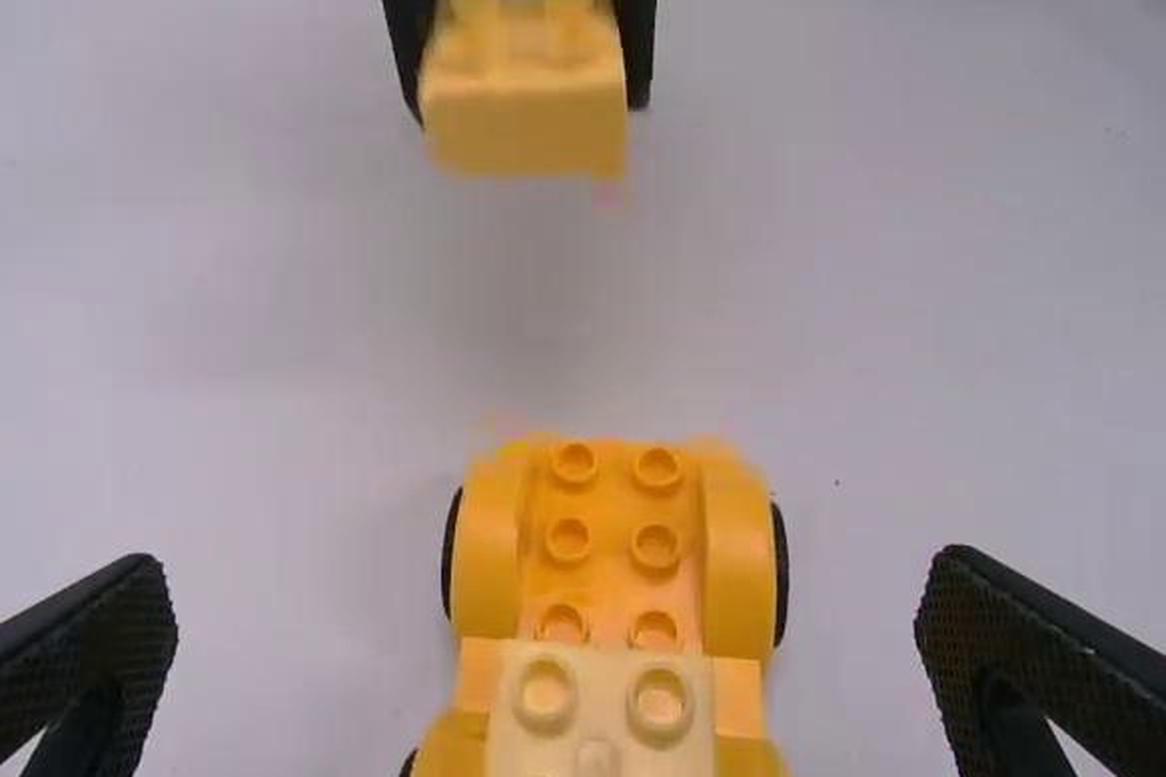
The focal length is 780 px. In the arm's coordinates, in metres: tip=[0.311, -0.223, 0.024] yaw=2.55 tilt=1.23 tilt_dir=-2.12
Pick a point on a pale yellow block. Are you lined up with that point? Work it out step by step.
Pale yellow block: at (601, 726)
Where the gripper would land if lowered vertically: (570, 669)
Error right in the picture ~ 0.004 m
Error up in the picture ~ -0.008 m
Picture right, in the arm's axes = (cos(yaw), sin(yaw)) = (cos(2.55), sin(2.55)) = (-0.830, 0.558)
Picture up, in the arm's axes = (-sin(yaw), cos(yaw)) = (-0.558, -0.830)
Move = error right * picture right + error up * picture up = 0.004 * (-0.830, 0.558) + (-0.008) * (-0.558, -0.830) = (0.001, 0.009) m
Target = tip + move = (0.311, -0.223) + (0.001, 0.009) = (0.312, -0.214) m
Distance to move = sqrt(0.001**2 + 0.009**2) = 0.009 m
Lined up (within 0.02 m)? 0.009 < 0.02, so yes
